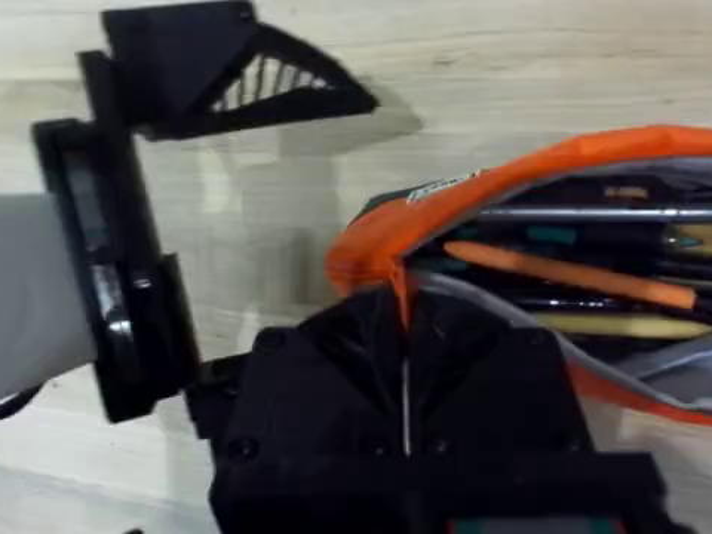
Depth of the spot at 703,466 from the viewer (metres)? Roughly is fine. 0.26 metres
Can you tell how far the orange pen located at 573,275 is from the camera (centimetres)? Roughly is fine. 24 centimetres
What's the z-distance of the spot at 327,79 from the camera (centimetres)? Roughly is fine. 22 centimetres
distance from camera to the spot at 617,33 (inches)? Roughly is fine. 11 inches
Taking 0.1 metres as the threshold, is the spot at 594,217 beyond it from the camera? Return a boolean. true
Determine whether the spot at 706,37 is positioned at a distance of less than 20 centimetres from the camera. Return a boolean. false
